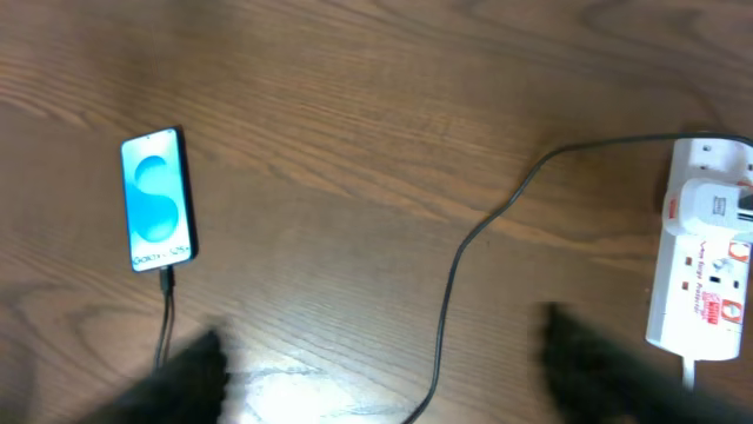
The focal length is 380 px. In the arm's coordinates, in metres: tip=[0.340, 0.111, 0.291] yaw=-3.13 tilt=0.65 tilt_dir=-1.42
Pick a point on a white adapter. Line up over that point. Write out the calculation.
White adapter: at (694, 330)
Going straight down, the gripper lands at: (405, 309)
Offset right in the picture ≈ 0.249 m
Offset up in the picture ≈ -0.016 m
Picture right, in the arm's axes = (cos(yaw), sin(yaw)) = (cos(-3.13), sin(-3.13)) = (-1.000, -0.012)
Picture up, in the arm's axes = (-sin(yaw), cos(yaw)) = (0.012, -1.000)
Move = offset right × picture right + offset up × picture up = 0.249 × (-1.000, -0.012) + (-0.016) × (0.012, -1.000) = (-0.249, 0.013) m
Target = tip + move = (0.340, 0.111) + (-0.249, 0.013) = (0.091, 0.124) m
Length of the move = √((-0.249)² + 0.013²) = 0.249 m
Lined up to begin with (within 0.02 m)? 0.249 ≥ 0.02, so no
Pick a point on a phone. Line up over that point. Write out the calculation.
Phone: at (162, 245)
Going straight down, the gripper lands at: (405, 309)
Offset right in the picture ≈ -0.265 m
Offset up in the picture ≈ 0.065 m
Picture right, in the arm's axes = (cos(yaw), sin(yaw)) = (cos(-3.13), sin(-3.13)) = (-1.000, -0.012)
Picture up, in the arm's axes = (-sin(yaw), cos(yaw)) = (0.012, -1.000)
Move = offset right × picture right + offset up × picture up = -0.265 × (-1.000, -0.012) + 0.065 × (0.012, -1.000) = (0.266, -0.062) m
Target = tip + move = (0.340, 0.111) + (0.266, -0.062) = (0.606, 0.049) m
Length of the move = √(0.266² + (-0.062)²) = 0.273 m
Lined up to begin with (within 0.02 m)? 0.273 ≥ 0.02, so no
